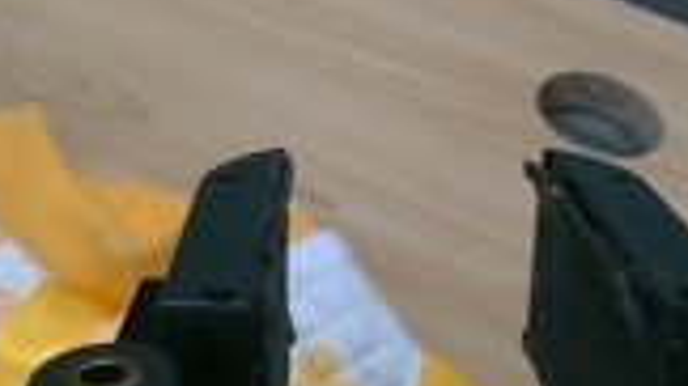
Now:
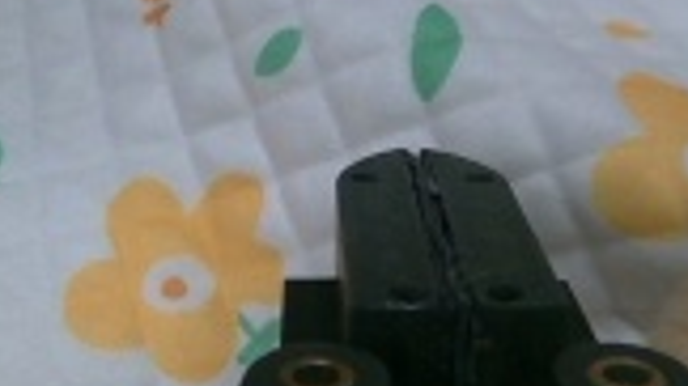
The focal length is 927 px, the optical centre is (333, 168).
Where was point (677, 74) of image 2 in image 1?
out of view
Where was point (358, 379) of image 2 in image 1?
on the gripper
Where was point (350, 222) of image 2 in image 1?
on the gripper
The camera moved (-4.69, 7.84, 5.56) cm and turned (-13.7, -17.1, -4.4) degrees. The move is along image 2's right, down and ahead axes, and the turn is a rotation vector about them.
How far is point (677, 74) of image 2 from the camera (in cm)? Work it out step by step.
In image 1: out of view, so can't triangulate
Depth by eye ≈ 11.6 cm
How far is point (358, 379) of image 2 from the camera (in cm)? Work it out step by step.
In image 1: it moves with the camera, so can't triangulate
Depth by eye ≈ 7.0 cm
